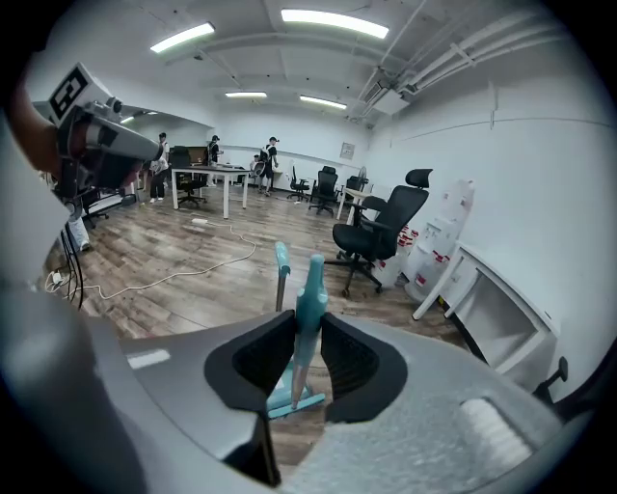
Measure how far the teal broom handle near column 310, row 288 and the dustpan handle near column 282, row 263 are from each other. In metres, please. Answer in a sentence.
distance from the teal broom handle near column 310, row 288 to the dustpan handle near column 282, row 263 is roughly 0.24 m

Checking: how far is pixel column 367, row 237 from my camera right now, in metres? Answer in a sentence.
Along the camera's viewing axis, pixel column 367, row 237 is 1.28 m out.

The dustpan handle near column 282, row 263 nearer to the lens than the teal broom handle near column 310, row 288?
no

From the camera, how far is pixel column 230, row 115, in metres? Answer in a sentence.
Looking through the camera, pixel column 230, row 115 is about 3.88 m away.

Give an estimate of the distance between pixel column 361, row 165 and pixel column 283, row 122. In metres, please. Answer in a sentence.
As the crow flies, pixel column 361, row 165 to pixel column 283, row 122 is 3.08 m.

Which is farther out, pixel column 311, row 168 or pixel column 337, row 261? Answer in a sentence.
Comparing pixel column 337, row 261 and pixel column 311, row 168, the more distant object is pixel column 311, row 168.

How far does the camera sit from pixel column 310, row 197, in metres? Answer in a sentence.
Pixel column 310, row 197 lies at roughly 4.58 m from the camera.

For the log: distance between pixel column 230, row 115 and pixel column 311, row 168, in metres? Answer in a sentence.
In the real scene, pixel column 230, row 115 and pixel column 311, row 168 are separated by 3.66 m, point to point.

